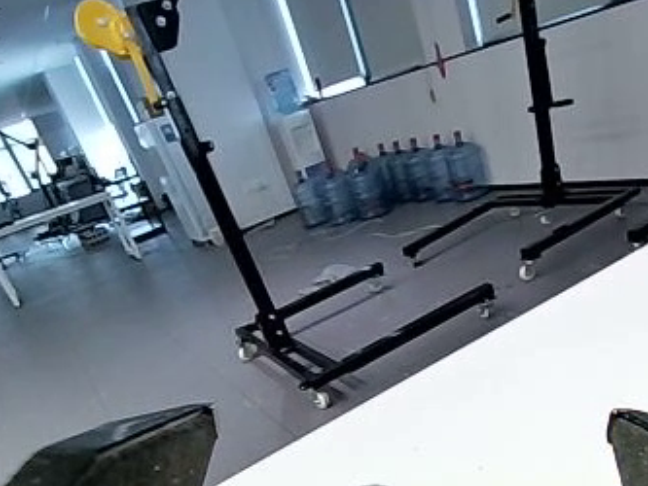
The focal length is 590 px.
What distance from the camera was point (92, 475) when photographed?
6.7 centimetres

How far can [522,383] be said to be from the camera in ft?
1.433

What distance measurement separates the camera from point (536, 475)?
33.3 cm

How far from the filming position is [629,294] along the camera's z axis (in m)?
0.516

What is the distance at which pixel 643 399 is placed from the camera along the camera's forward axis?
0.364m

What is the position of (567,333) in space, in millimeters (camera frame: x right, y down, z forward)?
(211, 75, 487)

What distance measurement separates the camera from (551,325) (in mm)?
513

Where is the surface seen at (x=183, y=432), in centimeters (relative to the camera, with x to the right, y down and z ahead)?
(-2.1, 2.8, 8.7)

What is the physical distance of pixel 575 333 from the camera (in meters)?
0.483

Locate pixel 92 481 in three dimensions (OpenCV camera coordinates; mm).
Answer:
(-26, 27, 67)

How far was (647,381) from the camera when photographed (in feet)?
1.252

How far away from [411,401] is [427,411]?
0.076 feet

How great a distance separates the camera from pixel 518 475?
339 mm
